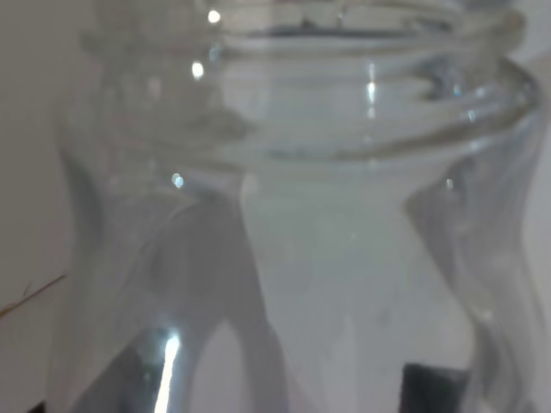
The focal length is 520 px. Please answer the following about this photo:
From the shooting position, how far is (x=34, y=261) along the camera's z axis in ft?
0.908

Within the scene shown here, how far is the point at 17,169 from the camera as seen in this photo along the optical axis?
0.918ft

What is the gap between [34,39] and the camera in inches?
11.44

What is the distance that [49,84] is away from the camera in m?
0.288

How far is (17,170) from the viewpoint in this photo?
280 millimetres

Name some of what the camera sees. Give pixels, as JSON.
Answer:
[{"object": "bottle", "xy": [293, 216]}]

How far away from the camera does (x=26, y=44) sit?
28.9cm
